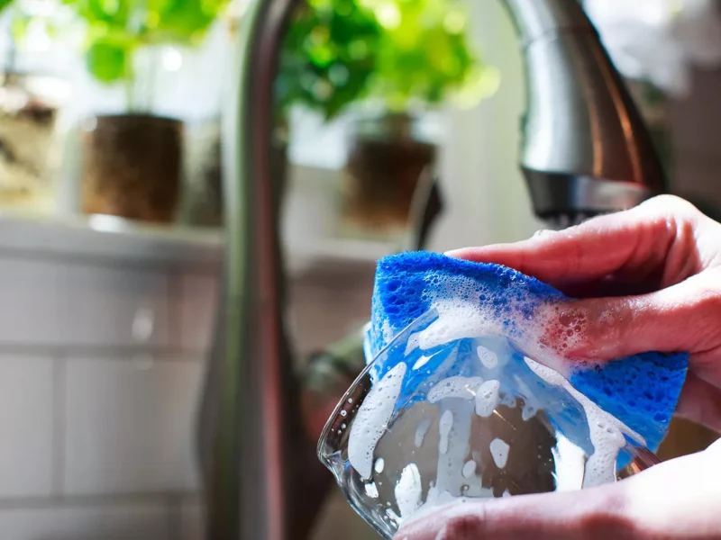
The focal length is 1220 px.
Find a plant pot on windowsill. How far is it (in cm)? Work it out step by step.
Position in the image: (383, 173)
Edge pixels: (365, 235), (401, 113)
Apparent span = √((401 - 365)² + (235 - 113)²) = 127 px
Actual span ≈ 10.0 cm
Distance = focal length × actual span / apparent span = 1220 × 10.0 / 127 = 96.1 cm
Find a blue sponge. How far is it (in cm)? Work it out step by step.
Position in the image: (523, 292)
Edge pixels: (379, 268), (677, 400)
Apparent span = √((677 - 379)² + (400 - 268)²) = 326 px
Actual span ≈ 11.0 cm
Distance = focal length × actual span / apparent span = 1220 × 11.0 / 326 = 41.2 cm
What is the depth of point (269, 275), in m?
0.672
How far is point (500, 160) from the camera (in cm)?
112.7
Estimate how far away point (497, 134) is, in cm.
112.9
